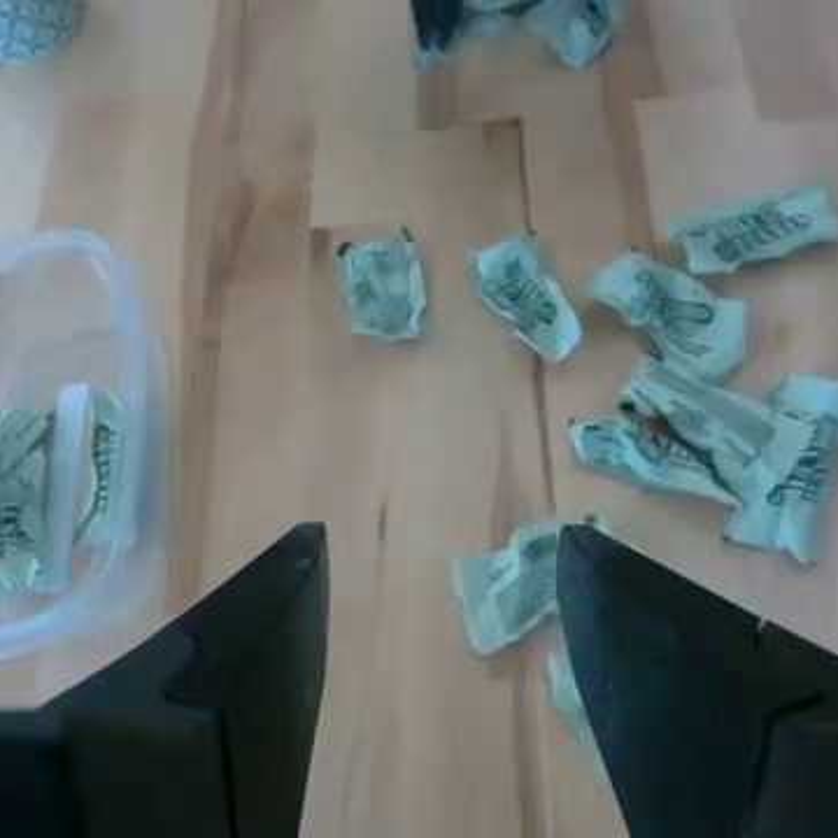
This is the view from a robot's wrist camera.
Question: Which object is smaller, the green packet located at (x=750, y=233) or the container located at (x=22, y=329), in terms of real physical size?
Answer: green packet

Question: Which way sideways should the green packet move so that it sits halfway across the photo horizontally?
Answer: left

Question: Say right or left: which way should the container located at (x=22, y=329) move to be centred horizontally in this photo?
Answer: right

